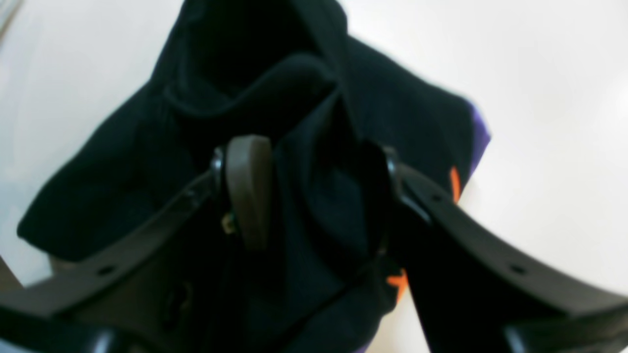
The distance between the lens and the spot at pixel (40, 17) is 0.22 meters.
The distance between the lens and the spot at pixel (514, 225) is 0.20 meters.
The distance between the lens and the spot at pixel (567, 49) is 0.23 meters.
